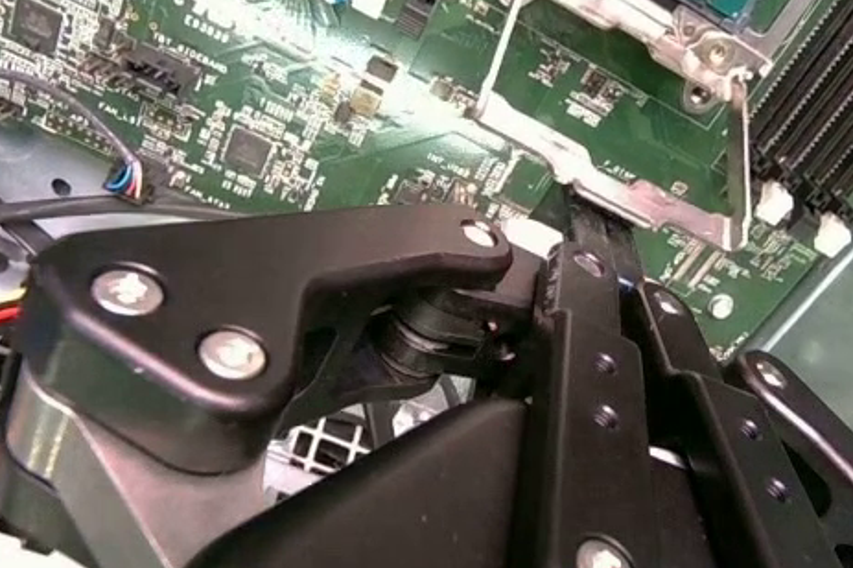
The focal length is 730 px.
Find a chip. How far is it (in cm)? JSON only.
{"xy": [35, 24], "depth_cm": 18.3}
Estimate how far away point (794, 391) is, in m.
0.12
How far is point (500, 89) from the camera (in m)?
0.19
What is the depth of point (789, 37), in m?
0.18
